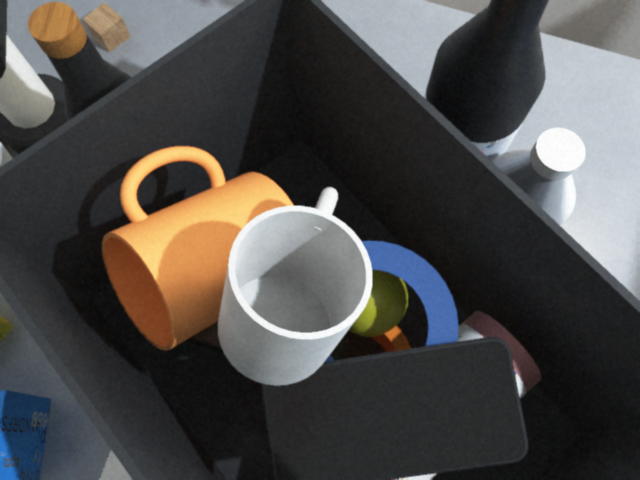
Which one's nearer, the phone at (398, 414) or the block at (107, 27)?
[a] the phone
[b] the block

a

In terms of depth, which comes first from the camera: the point at (482, 242) or the point at (262, 445)?
[a] the point at (262, 445)
[b] the point at (482, 242)

b

please estimate depth for the mug at (292, 291)
[a] 39.1 centimeters
[b] 18.7 centimeters

a

